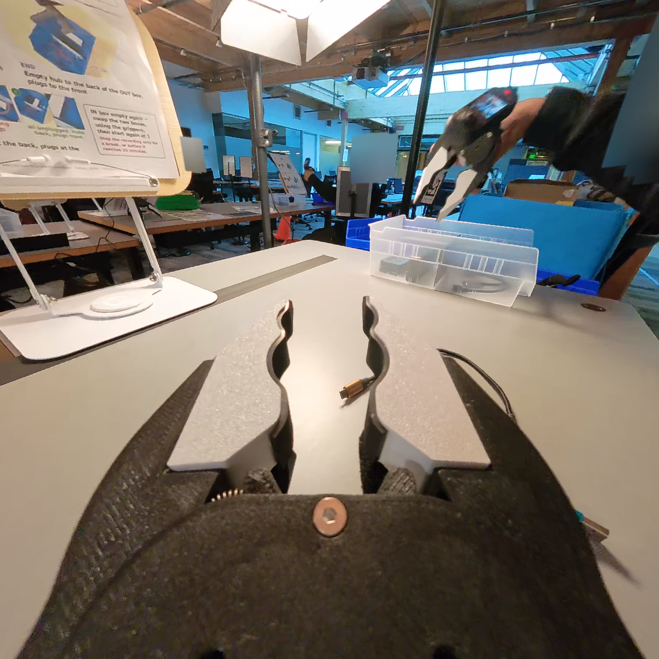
**Question:** camera to the point at (x=96, y=517) distance pls
A rough figure will do.
**Answer:** That's 5 centimeters.

**Question:** If I'm looking through this camera, how far away is the point at (x=164, y=283)? A rough figure will do.
**Answer:** Somewhere near 48 centimeters.

**Question:** Kindly provide the distance between the point at (x=96, y=517) and the point at (x=112, y=434). A rough figure will do.
**Answer:** Somewhere around 21 centimeters.

